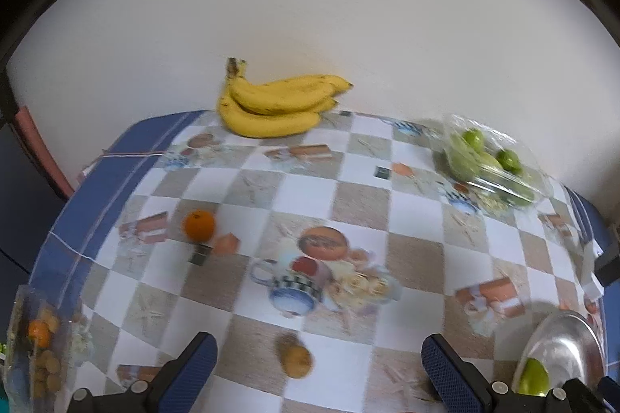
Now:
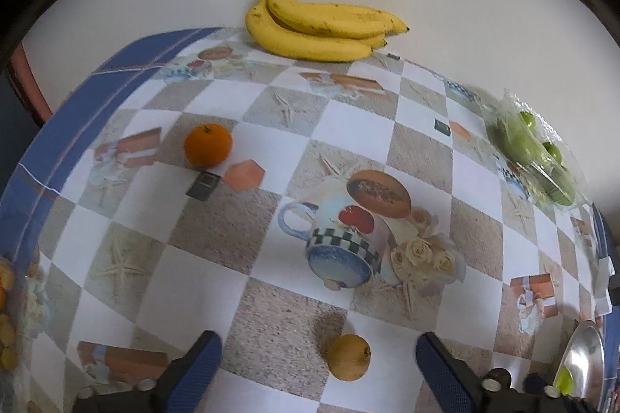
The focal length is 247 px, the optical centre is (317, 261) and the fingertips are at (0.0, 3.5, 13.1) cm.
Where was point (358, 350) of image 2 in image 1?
[299, 355]
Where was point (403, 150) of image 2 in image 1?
[343, 203]
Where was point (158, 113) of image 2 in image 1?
[163, 200]
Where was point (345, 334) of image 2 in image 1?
[292, 346]
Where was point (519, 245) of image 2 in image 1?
[465, 258]
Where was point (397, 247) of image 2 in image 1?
[335, 281]
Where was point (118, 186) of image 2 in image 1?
[141, 257]
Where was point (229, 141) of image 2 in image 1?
[213, 223]
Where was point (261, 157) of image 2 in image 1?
[237, 230]
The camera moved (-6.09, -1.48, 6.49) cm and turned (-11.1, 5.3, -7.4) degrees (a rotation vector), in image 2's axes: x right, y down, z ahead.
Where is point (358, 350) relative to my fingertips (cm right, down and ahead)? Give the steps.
Match in image 1: (299, 355)
Lens distortion: small
Without the rotation = (299, 355) rotated by (11.1, -5.3, 7.4) degrees = (269, 300)
Disparity in x = 269 - 358 = -89 px
Pixels from centre = 269 - 317 = -48 px
Depth = (focal length * move right - pixels from centre * move ahead) / disparity = (247 * (-6.09) - (-48) * 6.49) / (-89) = (-1504.23 - (-311.52)) / (-89) = -1192.71 / (-89) = 13.4 cm
Right of the camera: about 2.4 cm
Down from the camera: about 5.1 cm
Offset = (right, down, depth) - fingertips = (2.4, 5.1, 13.4) - (0.0, 3.5, 13.1) = (2.4, 1.6, 0.3) cm
Between the fingers? maybe
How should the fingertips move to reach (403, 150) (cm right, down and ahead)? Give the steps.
Match in image 1: (343, 203)
Lens distortion: too large to triangulate
Depth: about 19.9 cm
Right of the camera: about 7.8 cm
Down from the camera: about -10.1 cm
Offset = (right, down, depth) - fingertips = (7.8, -10.1, 19.9) - (0.0, 3.5, 13.1) = (7.8, -13.6, 6.8) cm
Between the fingers? no
